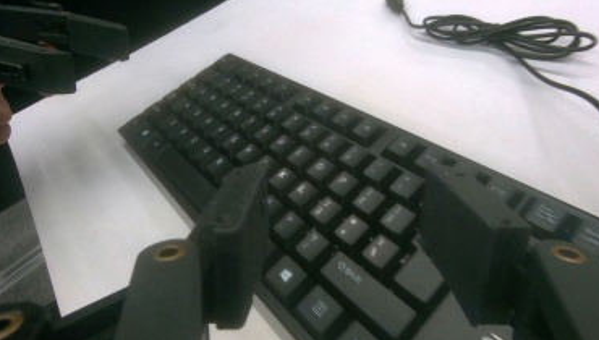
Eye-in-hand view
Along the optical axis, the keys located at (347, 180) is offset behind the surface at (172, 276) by 0.136 m.
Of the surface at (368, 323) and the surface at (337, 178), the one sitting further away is the surface at (337, 178).
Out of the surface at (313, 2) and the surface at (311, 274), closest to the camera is the surface at (311, 274).
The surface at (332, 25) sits 0.376 m from the camera.
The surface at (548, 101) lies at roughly 0.226 m from the camera.
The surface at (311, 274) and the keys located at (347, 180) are 0.056 m apart.
